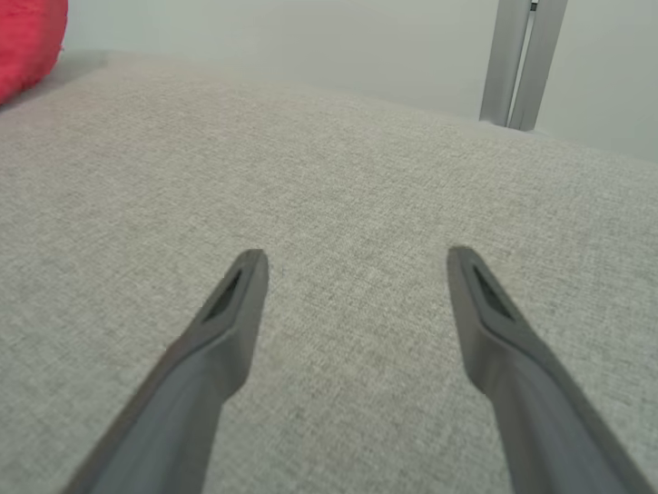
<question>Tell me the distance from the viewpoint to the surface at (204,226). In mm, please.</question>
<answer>181 mm.</answer>
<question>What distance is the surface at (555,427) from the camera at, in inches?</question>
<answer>2.5 in.</answer>
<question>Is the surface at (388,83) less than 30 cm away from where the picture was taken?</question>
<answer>No.</answer>
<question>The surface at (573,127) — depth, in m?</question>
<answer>0.539 m.</answer>
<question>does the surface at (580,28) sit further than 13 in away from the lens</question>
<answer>Yes.</answer>
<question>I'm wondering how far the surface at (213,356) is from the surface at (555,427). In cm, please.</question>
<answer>5.5 cm.</answer>
